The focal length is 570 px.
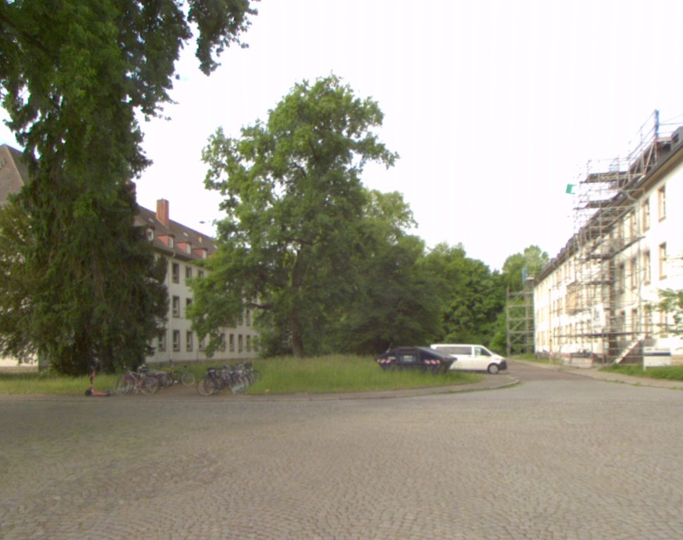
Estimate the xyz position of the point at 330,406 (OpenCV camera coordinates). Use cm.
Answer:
(-36, 393, 1594)

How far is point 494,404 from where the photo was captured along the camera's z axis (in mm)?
15281

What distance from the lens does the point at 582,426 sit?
11151 millimetres

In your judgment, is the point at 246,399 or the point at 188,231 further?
the point at 188,231

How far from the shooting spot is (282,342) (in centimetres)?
5234

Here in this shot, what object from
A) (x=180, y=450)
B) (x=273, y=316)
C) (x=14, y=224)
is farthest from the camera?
(x=273, y=316)

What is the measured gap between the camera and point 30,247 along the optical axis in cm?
2726

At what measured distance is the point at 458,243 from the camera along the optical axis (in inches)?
2687

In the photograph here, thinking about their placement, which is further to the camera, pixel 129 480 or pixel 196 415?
pixel 196 415

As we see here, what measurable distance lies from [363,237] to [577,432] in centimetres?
3213

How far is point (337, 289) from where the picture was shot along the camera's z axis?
135 feet

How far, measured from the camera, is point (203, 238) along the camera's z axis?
77.1 meters

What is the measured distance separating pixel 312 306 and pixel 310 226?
5.69 metres

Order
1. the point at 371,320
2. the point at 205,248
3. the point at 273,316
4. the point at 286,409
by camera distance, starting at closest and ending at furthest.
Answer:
the point at 286,409 → the point at 273,316 → the point at 371,320 → the point at 205,248

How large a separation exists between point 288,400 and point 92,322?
40.6ft

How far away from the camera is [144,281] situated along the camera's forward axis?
32.1 meters

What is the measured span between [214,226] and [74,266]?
1589cm

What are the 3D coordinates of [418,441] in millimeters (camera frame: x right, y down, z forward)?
(1316, 2987, 9655)

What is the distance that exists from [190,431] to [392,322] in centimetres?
4418

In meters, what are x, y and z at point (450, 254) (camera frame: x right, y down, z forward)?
(12.71, -1.52, 69.82)

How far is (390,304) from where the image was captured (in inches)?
2176

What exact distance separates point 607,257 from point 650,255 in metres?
7.89
